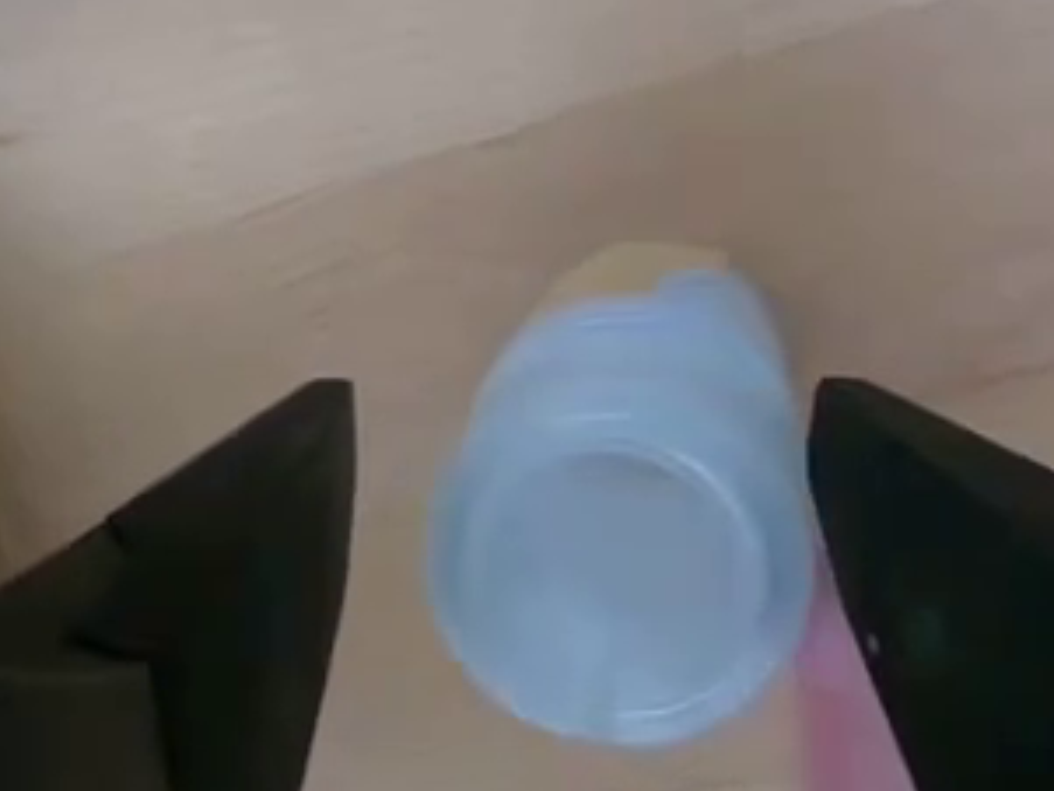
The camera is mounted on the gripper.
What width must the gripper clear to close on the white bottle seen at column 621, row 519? 3.1cm
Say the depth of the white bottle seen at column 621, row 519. 9.3cm
